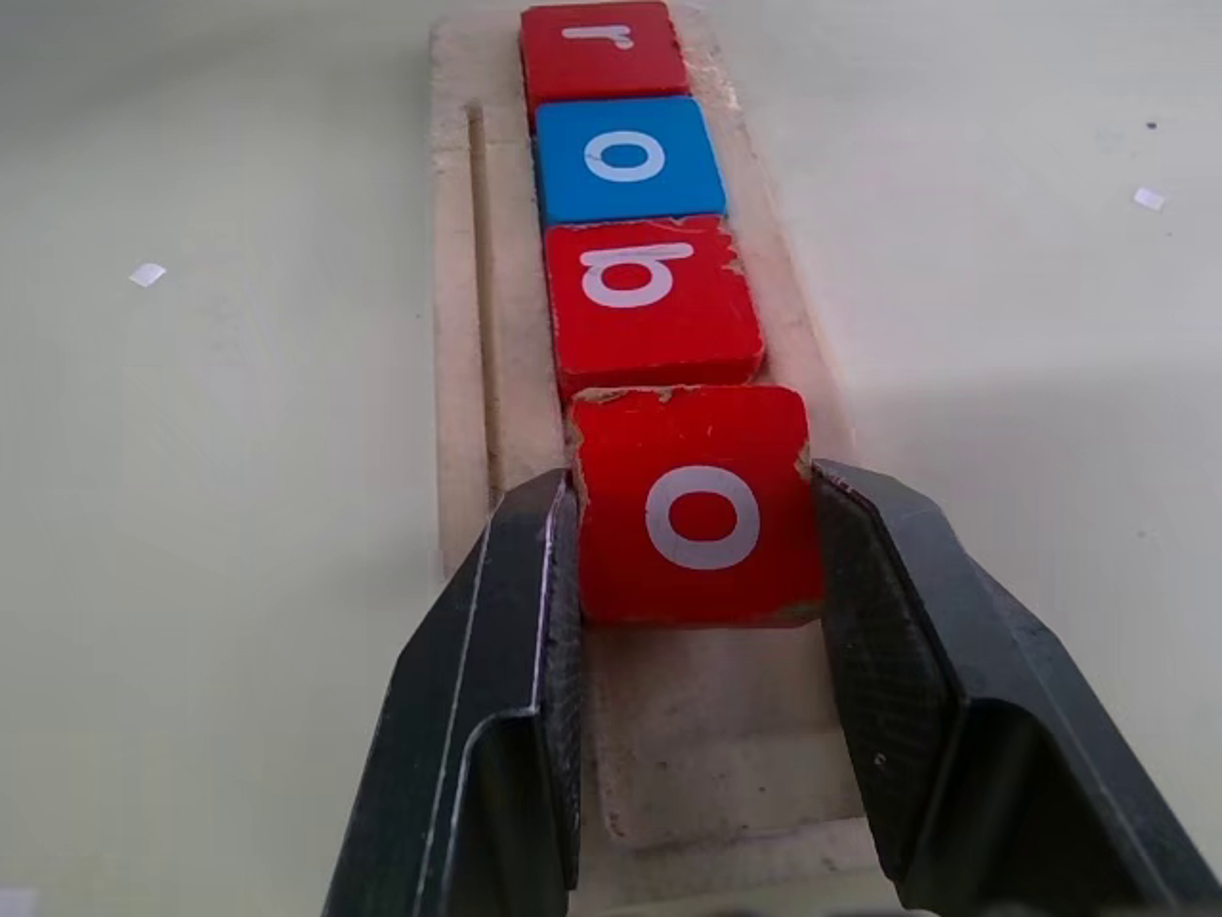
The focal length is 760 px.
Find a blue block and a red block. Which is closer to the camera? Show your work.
Blue block: pixel (621, 157), depth ≈ 13.6 cm
Red block: pixel (694, 476), depth ≈ 9.5 cm
Comparison: 9.5 < 13.6
Answer: red block
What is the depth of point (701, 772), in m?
0.092
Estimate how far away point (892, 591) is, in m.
0.068
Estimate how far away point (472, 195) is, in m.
0.138
